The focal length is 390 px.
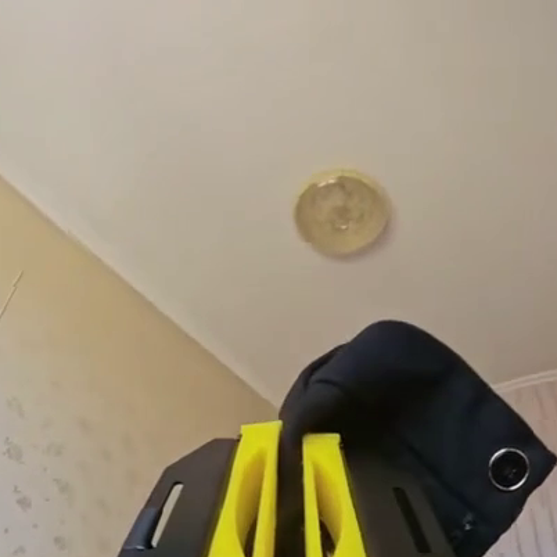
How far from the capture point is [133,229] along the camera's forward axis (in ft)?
5.694

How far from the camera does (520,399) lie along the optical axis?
2.293 meters

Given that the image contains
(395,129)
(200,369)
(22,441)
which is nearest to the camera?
(22,441)

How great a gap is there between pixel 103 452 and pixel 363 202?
4.792 ft

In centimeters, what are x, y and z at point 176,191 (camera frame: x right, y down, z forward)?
(-41.3, -37.5, 165.1)

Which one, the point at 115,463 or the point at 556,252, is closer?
the point at 115,463

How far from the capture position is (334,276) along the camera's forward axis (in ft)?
6.312

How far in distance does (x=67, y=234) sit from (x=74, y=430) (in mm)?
892

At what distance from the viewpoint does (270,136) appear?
152.7 centimetres

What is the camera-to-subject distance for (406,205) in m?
1.688

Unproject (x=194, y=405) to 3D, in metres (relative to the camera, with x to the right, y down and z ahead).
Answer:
(-0.430, 0.618, 1.885)

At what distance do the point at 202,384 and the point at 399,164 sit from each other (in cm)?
141.6

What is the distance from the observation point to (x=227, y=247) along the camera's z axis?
5.960 ft

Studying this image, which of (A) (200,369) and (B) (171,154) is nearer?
(B) (171,154)

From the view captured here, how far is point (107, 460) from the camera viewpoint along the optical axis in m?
1.317

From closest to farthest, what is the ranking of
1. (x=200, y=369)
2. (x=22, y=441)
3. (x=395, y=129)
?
(x=22, y=441) < (x=395, y=129) < (x=200, y=369)

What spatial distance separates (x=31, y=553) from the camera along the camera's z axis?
876mm

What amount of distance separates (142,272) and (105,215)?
332 millimetres

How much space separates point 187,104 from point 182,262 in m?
0.722

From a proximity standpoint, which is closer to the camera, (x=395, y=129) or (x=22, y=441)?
(x=22, y=441)

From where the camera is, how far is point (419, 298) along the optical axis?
198.9 cm

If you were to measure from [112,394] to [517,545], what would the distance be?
233.8cm

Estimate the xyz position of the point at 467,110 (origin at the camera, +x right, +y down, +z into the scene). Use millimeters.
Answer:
(692, -702, 1419)
